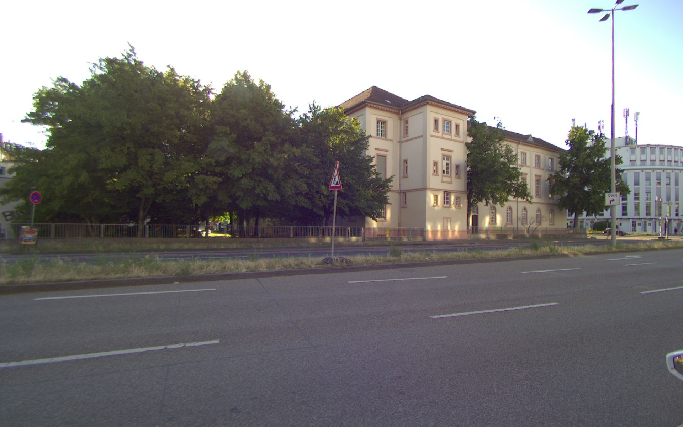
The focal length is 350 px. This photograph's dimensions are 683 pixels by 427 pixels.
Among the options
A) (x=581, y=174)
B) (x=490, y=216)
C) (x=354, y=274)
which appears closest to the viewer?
(x=354, y=274)

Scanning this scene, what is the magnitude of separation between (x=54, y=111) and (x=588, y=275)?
2765 centimetres

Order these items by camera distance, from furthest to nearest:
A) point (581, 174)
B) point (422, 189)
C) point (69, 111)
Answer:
point (581, 174) > point (422, 189) > point (69, 111)

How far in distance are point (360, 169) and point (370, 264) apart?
16935mm

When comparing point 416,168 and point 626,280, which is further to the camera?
point 416,168

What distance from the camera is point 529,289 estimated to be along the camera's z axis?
7.69 meters

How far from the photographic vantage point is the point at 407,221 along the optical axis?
34.8 meters

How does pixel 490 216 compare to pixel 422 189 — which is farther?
pixel 490 216

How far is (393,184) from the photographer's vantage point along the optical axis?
35.9 metres

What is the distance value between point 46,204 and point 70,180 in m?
5.79

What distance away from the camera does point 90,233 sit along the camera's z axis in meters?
22.2

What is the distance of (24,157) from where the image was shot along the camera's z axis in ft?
67.0

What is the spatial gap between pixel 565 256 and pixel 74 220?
29951 millimetres

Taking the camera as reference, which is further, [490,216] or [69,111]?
[490,216]

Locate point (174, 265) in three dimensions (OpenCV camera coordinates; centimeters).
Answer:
(-417, 118, 863)

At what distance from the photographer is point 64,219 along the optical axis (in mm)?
24178

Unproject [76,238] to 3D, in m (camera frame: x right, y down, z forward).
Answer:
(-16.09, 1.29, 21.06)

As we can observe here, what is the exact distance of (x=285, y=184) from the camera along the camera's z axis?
74.9 ft

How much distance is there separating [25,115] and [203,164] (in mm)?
11170

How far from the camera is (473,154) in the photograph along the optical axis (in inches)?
1326

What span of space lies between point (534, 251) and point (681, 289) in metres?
7.38

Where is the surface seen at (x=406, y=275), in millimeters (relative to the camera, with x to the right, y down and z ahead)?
(1639, 1500, 9166)

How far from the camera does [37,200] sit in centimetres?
1778
